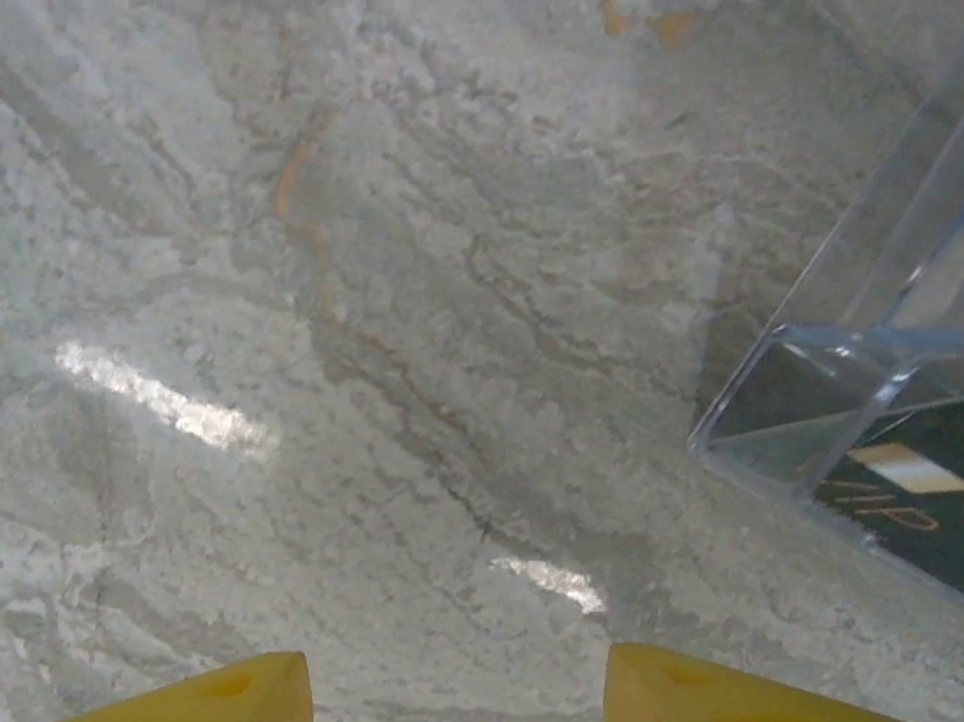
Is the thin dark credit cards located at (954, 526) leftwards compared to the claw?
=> No
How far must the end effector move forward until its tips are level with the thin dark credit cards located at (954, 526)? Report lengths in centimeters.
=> About 2.0 cm
